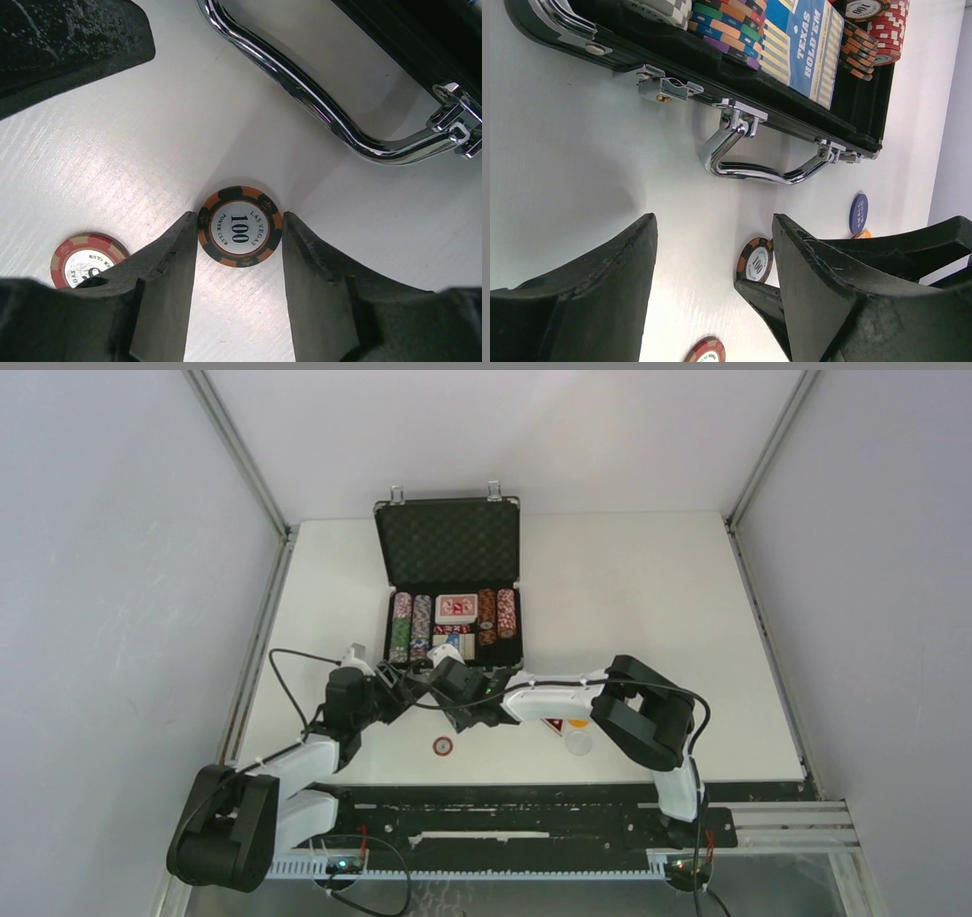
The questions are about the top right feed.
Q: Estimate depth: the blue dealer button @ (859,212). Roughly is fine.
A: approx. 38 centimetres
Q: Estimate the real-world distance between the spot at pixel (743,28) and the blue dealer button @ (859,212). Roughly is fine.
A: approx. 31 centimetres
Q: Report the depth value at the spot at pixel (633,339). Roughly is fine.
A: approx. 10 centimetres
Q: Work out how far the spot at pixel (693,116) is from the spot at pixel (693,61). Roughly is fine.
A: approx. 5 centimetres
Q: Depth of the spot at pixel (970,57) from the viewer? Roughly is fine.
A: approx. 75 centimetres
